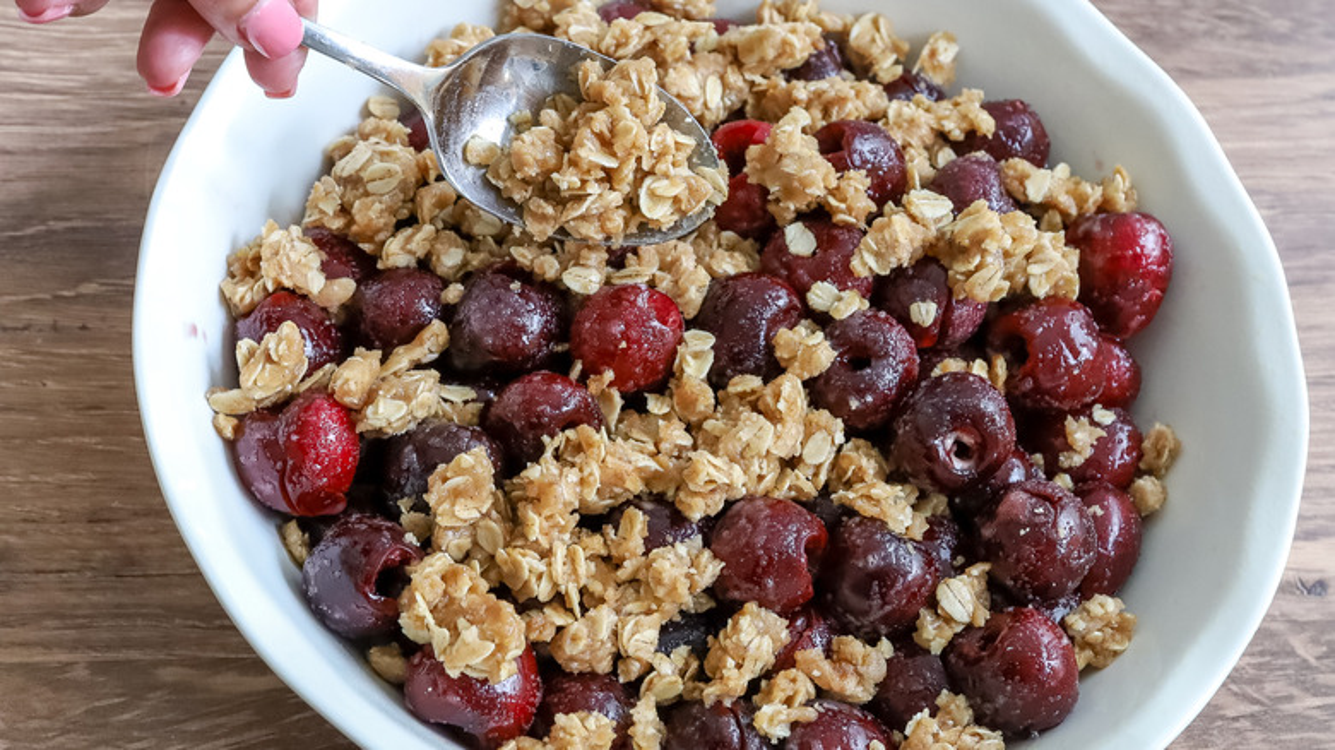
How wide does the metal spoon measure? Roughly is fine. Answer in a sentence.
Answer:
For the metal spoon, the width is 3 centimeters.
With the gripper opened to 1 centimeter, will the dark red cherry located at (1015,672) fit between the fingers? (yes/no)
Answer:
No
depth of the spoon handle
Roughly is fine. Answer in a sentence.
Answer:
From the viewpoint of this photo, the spoon handle is 33 centimeters away.
